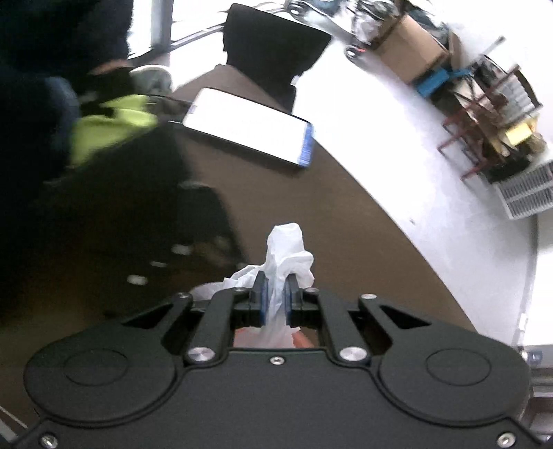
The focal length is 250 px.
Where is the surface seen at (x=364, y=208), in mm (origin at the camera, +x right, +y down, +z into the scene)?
(116, -7, 325)

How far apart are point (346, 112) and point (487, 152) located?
1.317 metres

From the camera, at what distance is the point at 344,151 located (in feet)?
4.342

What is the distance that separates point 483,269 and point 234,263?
87.82 inches

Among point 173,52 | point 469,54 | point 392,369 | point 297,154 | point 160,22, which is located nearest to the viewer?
point 392,369

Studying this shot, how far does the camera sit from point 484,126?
1.356 meters

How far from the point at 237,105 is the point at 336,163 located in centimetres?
14.5

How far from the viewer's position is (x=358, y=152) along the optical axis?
4.444 feet

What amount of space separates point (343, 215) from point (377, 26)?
182.6 centimetres

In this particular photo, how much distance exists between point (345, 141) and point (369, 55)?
1029 mm

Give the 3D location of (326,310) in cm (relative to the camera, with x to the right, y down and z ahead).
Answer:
(1.7, 3.2, 8.0)

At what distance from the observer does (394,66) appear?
5.642 ft

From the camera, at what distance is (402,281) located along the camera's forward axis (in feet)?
1.047

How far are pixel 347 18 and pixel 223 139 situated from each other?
1855mm

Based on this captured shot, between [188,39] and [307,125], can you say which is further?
[188,39]

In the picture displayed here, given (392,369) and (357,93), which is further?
(357,93)

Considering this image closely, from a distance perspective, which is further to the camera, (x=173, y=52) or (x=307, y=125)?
(x=173, y=52)

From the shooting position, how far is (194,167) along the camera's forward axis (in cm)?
26.5

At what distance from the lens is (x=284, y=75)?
32.23 inches

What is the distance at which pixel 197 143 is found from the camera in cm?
27.2

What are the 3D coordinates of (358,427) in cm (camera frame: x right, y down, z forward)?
(1.5, 3.7, 3.2)

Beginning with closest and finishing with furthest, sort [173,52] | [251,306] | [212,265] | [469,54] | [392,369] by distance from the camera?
[392,369] → [251,306] → [212,265] → [173,52] → [469,54]

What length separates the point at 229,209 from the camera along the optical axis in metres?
0.266
